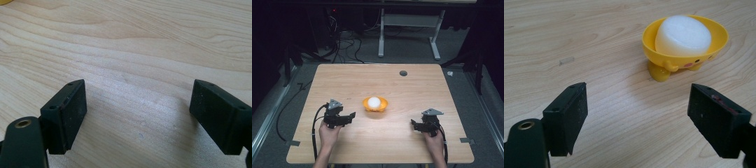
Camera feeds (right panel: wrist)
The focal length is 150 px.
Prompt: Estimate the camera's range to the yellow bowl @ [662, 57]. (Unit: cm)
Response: It's roughly 16.9 cm from the lens.

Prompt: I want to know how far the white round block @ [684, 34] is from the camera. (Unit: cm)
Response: It's about 17.6 cm away.

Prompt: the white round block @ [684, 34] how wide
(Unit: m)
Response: About 0.064 m.

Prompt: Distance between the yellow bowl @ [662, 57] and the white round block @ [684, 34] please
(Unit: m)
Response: Approximately 0.039 m.

